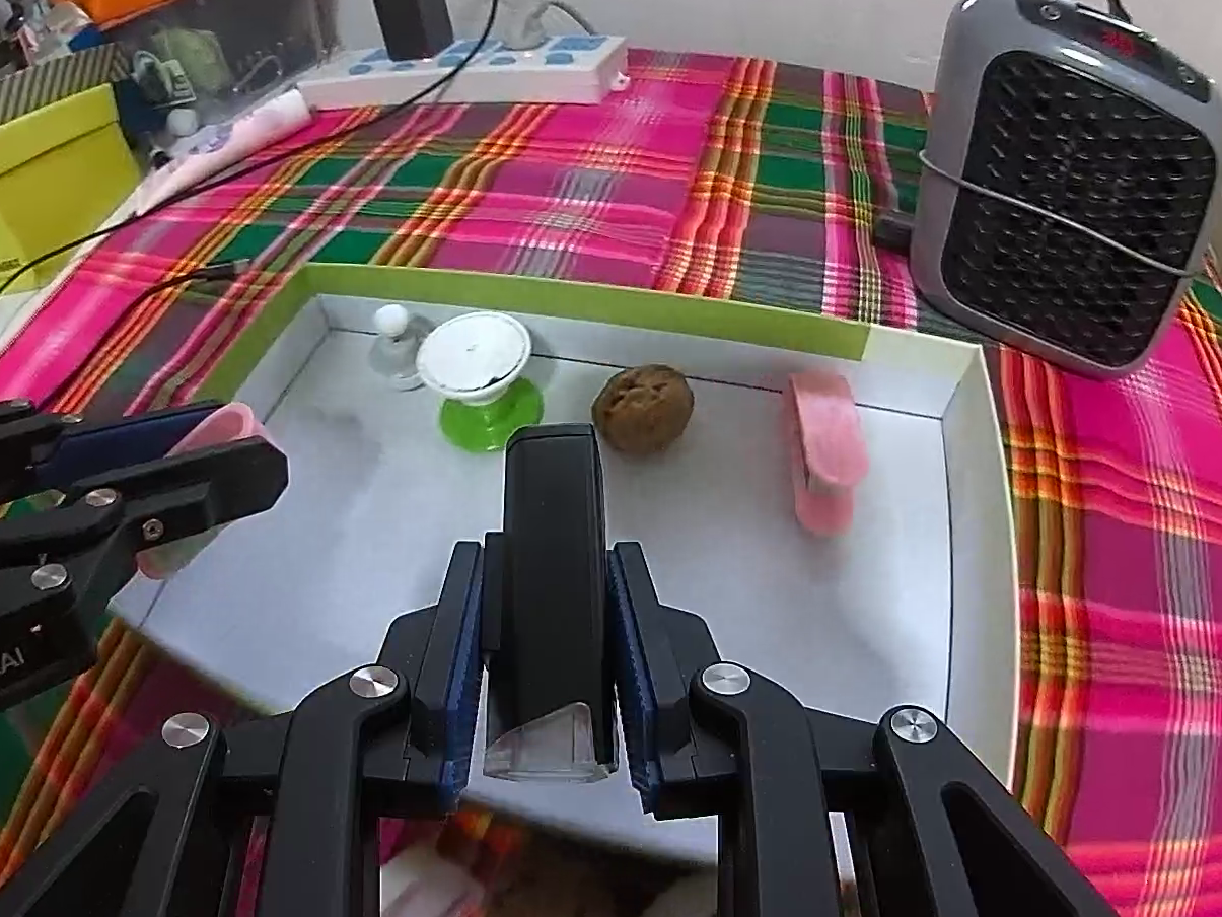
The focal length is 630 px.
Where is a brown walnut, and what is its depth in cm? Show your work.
Position in the image: (644, 407)
Endpoints: (627, 368), (660, 452)
Size in the image = sqrt((660 - 627)^2 + (452 - 368)^2) = 90 px
Physical size ≈ 2.6 cm
Distance from the camera = focal length * physical size / size in the image = 630 * 2.6 / 90 = 18.2 cm
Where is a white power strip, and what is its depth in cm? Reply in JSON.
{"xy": [475, 65], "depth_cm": 37.7}
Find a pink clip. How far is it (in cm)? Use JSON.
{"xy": [824, 450], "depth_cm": 15.2}
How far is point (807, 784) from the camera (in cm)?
5.7
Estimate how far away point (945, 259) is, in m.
0.183
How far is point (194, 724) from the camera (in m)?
0.065
